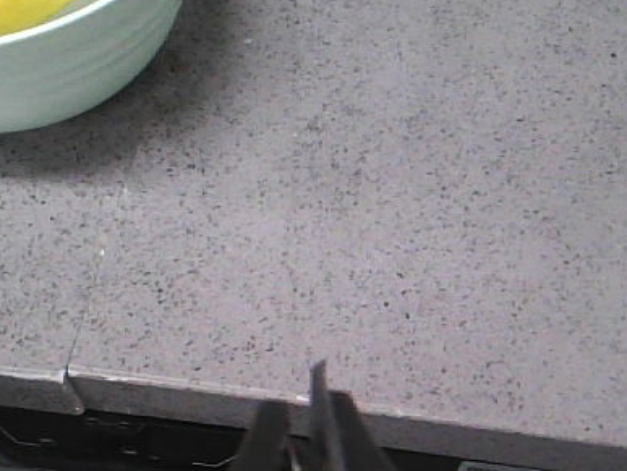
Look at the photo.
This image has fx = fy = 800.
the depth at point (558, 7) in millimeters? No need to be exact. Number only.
444

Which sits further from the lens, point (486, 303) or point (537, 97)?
point (537, 97)

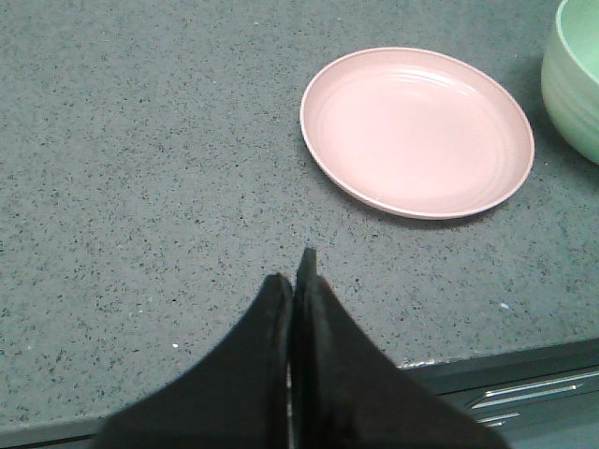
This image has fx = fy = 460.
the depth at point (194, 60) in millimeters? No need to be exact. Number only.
463

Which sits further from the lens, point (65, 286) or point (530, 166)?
point (530, 166)

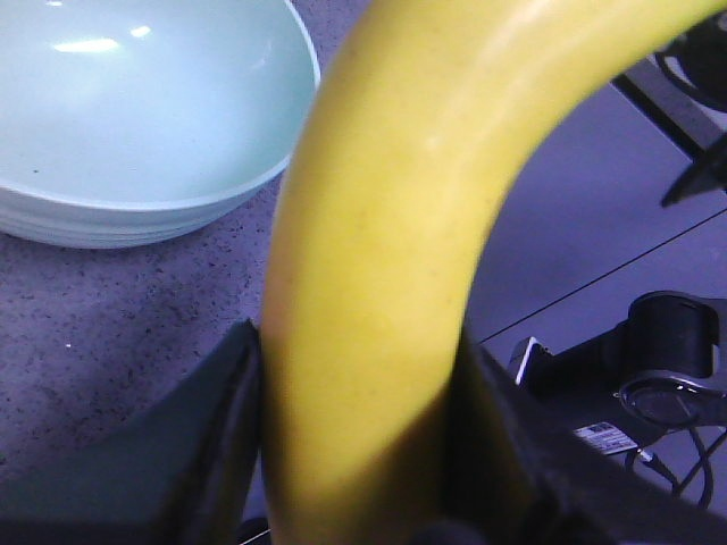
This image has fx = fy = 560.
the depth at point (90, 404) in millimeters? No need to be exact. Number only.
247

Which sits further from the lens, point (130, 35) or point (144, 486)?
point (130, 35)

